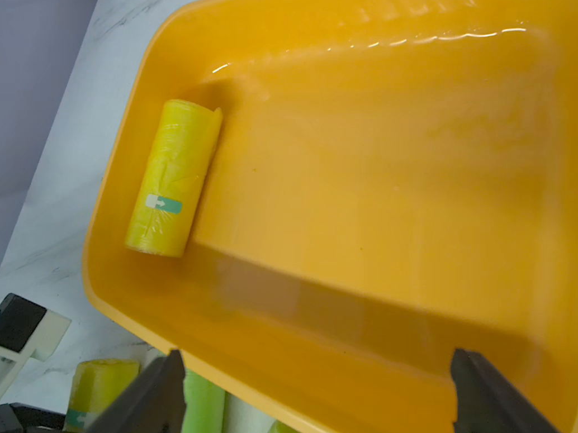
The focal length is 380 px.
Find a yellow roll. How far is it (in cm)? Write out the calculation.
Location: (183, 148)
Opposite edges: (145, 170), (201, 186)
Apparent size = √((201 − 145)² + (186 − 170)²) = 58 px
Physical size ≈ 5.1 cm
Depth = focal length × physical size / apparent size = 380 × 5.1 / 58 = 33.4 cm
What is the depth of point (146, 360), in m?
0.34
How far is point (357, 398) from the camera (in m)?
0.20
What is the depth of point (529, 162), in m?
0.22
